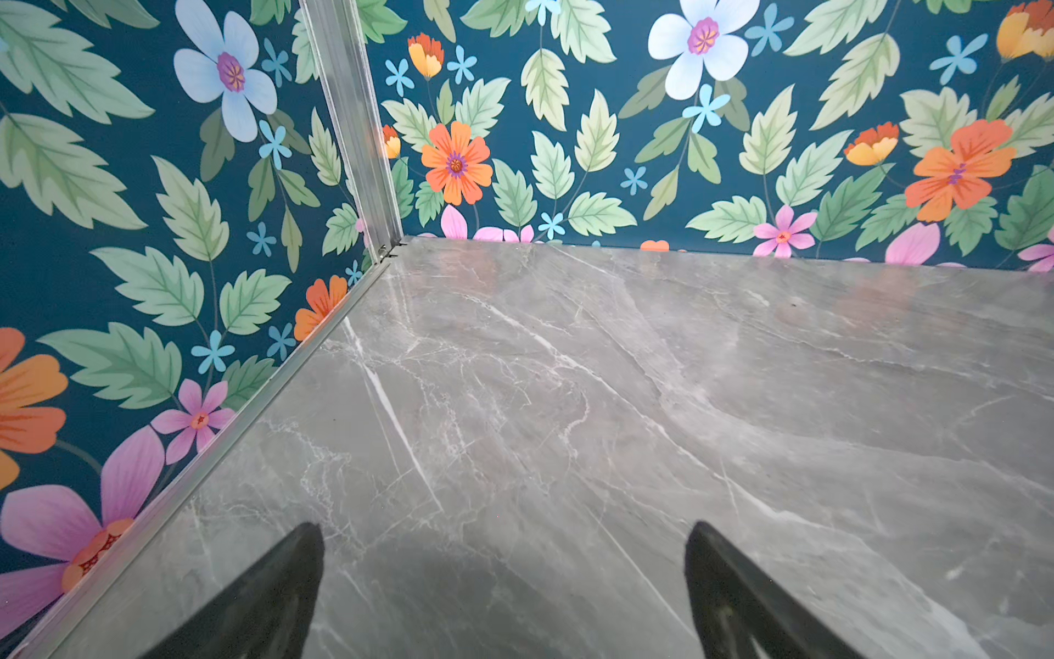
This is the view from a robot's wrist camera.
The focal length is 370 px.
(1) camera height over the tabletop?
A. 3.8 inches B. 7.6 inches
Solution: B
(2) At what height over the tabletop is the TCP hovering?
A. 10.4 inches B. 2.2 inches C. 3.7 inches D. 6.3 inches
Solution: C
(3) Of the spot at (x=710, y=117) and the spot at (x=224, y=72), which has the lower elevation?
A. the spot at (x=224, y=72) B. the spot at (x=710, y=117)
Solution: B
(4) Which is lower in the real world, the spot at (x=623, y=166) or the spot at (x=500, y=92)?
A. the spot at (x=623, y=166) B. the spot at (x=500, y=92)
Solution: A
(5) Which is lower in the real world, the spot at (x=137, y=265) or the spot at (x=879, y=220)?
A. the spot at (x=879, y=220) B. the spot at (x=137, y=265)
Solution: A
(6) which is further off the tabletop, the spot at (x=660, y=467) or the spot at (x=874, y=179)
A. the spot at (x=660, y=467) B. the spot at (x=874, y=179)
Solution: B
